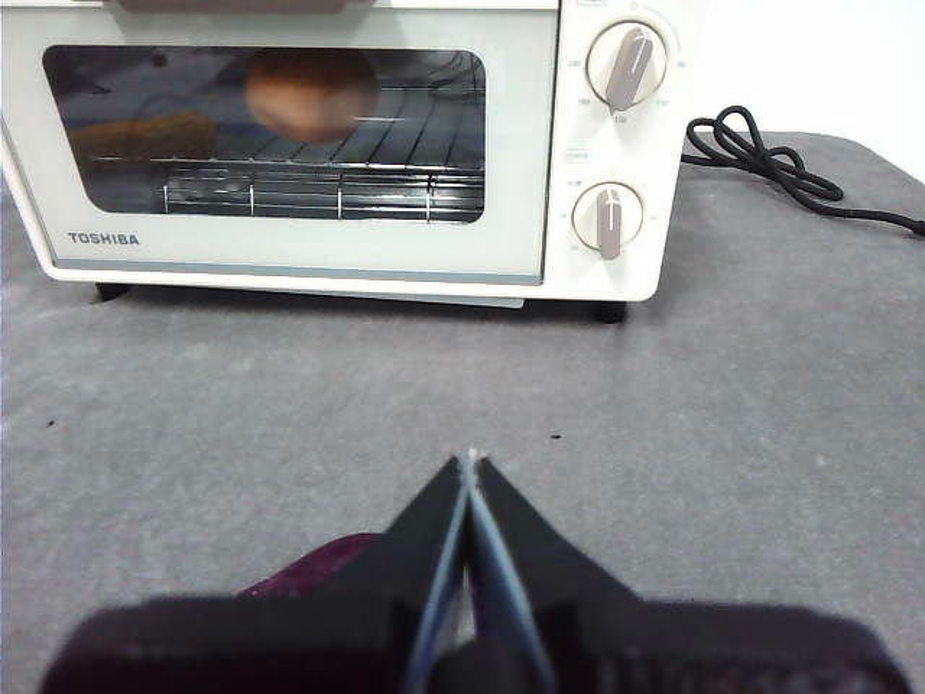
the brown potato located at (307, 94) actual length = 0.066 m
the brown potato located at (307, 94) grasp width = 0.045 m
